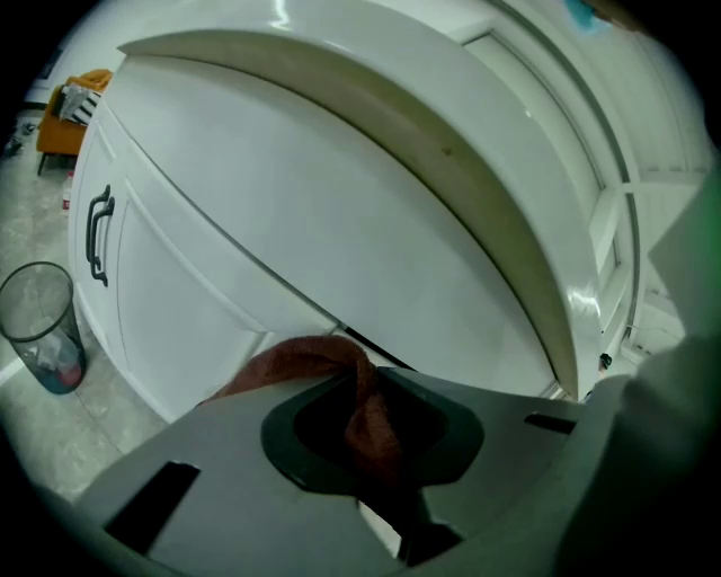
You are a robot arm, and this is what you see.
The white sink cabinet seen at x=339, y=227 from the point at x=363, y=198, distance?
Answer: roughly 20 millimetres
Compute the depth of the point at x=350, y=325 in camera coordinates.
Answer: The camera is 106 millimetres from the point at x=350, y=325.
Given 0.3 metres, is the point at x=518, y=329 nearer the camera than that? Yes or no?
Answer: yes
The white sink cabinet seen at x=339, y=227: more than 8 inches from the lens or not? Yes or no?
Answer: no
